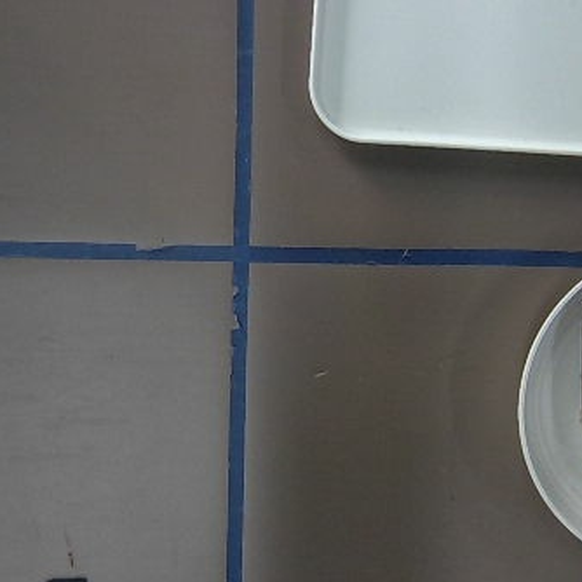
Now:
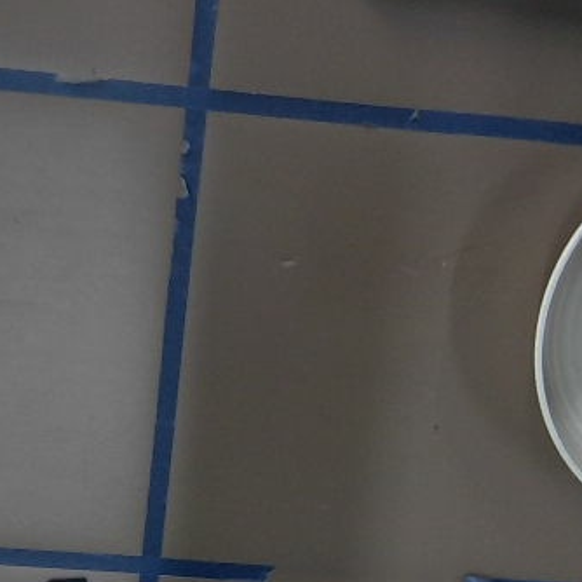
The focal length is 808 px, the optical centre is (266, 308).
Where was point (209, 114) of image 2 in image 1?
[251, 264]
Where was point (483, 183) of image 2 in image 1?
[465, 300]
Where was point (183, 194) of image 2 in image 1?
[236, 326]
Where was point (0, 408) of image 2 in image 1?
[105, 505]
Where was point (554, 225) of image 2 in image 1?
[525, 328]
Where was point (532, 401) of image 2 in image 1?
[524, 472]
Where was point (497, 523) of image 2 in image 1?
[512, 575]
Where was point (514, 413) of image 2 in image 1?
[514, 481]
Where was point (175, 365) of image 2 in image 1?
[238, 460]
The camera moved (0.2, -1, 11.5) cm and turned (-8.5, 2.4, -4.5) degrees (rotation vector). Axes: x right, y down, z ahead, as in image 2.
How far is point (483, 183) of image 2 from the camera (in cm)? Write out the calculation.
Match in image 1: (465, 300)
Lens distortion: small
With the camera's turn undone = (465, 300) rotated by (8.5, -2.4, 4.5) degrees = (436, 194)
Shift in x = 436 − 483 = -47 px
Pixels from centre = 436 − 266 = 170 px
Depth = (focal length × move right − pixels from centre × move ahead) ÷ shift = (808 × 0.2 − 170 × 11.5) ÷ (-47) = (161.6 − 1955) ÷ (-47) = -1793.4 ÷ (-47) = 38.2 cm
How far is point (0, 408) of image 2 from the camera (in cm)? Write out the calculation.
Match in image 1: (105, 505)
Lens distortion: small
With the camera's turn undone = (105, 505) rotated by (8.5, -2.4, 4.5) degrees = (64, 369)
Shift in x = 64 − 0 = 64 px
Pixels from centre = 64 − 266 = -202 px
Depth = (focal length × move right − pixels from centre × move ahead) ÷ shift = (808 × 0.2 − (-202) × 11.5) ÷ 64 = (161.6 − (-2323)) ÷ 64 = 2484.6 ÷ 64 = 38.8 cm
